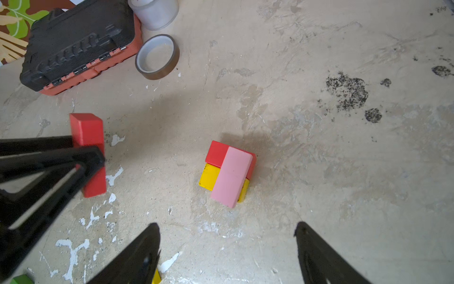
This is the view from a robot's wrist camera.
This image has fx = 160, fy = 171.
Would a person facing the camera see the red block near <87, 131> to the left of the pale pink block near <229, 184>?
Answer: no
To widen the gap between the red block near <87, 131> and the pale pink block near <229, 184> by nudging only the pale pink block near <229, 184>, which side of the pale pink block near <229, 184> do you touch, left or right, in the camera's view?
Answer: left
